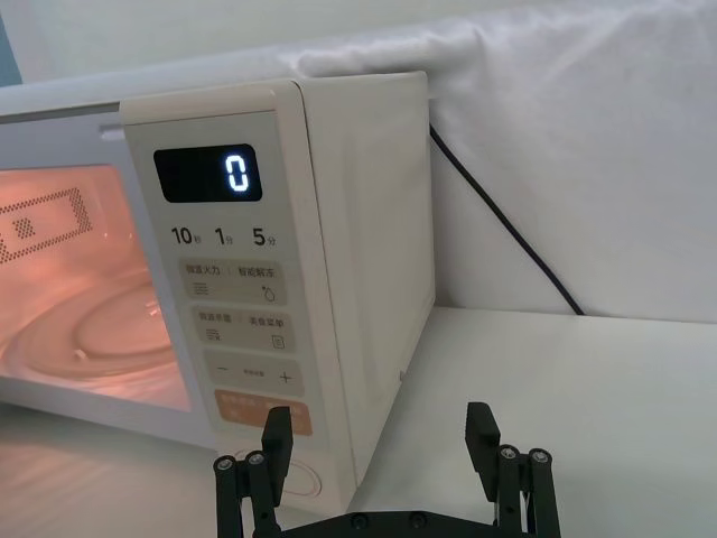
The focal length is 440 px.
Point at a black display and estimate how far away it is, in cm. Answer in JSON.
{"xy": [215, 173], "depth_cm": 18.8}
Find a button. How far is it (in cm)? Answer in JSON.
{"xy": [270, 374], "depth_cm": 22.7}
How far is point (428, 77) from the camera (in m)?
0.41
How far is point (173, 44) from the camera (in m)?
0.62
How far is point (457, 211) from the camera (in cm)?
46.7
